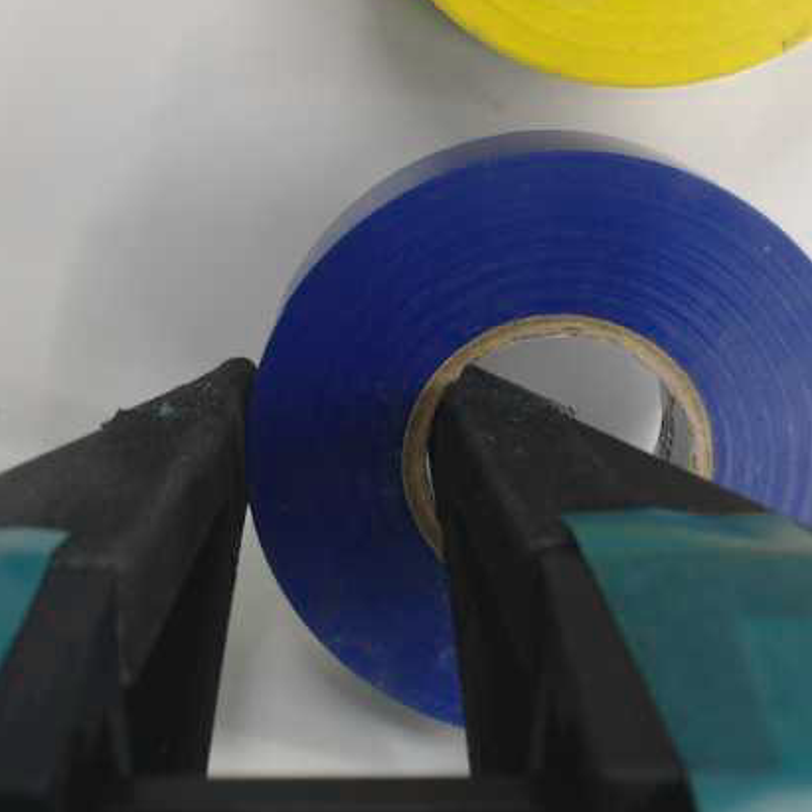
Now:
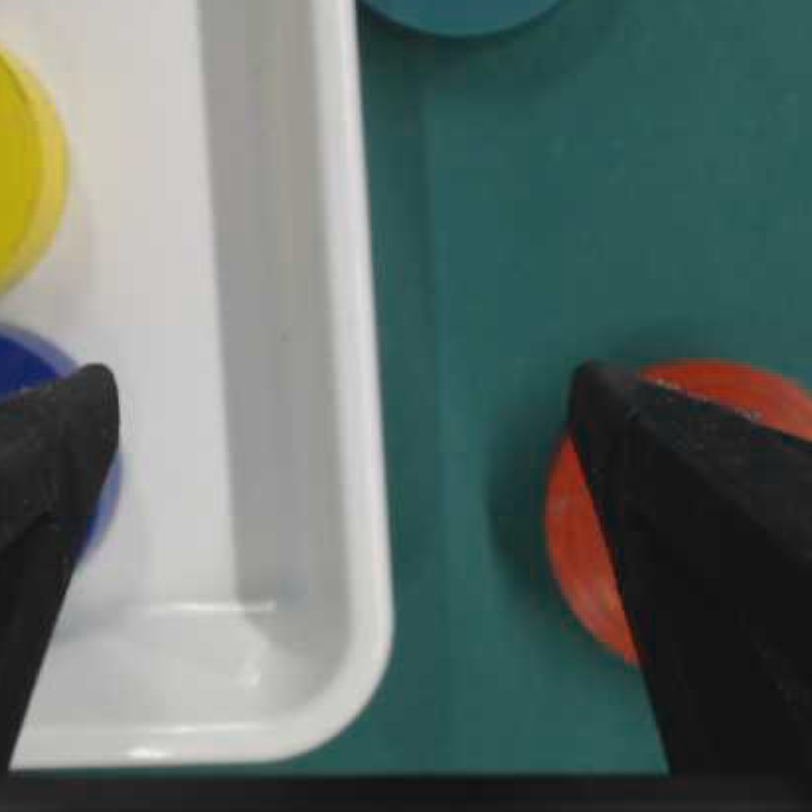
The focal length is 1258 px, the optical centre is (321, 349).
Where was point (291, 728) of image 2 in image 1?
out of view
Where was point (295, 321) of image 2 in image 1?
out of view
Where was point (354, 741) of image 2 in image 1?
out of view
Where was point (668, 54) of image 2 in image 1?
out of view
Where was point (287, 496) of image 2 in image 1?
out of view
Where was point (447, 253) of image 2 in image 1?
out of view
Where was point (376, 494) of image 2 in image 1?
out of view
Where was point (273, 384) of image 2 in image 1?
out of view
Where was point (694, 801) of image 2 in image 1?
on the gripper
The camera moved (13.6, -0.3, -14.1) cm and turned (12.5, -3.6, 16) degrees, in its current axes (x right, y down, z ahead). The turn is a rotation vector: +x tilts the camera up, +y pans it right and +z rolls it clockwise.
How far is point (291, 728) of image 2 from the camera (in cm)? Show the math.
Same point in image 1: out of view, so can't triangulate
Estimated depth ≈ 27.5 cm
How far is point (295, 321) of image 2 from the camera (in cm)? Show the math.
Same point in image 1: out of view, so can't triangulate
Estimated depth ≈ 30.4 cm
